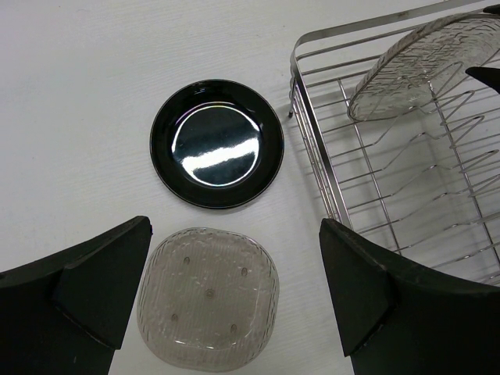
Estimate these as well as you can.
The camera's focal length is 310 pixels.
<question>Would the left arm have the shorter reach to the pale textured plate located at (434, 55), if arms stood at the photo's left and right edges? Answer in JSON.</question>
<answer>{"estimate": "no"}</answer>
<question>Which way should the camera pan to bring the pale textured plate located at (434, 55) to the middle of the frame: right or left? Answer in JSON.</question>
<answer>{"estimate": "right"}</answer>
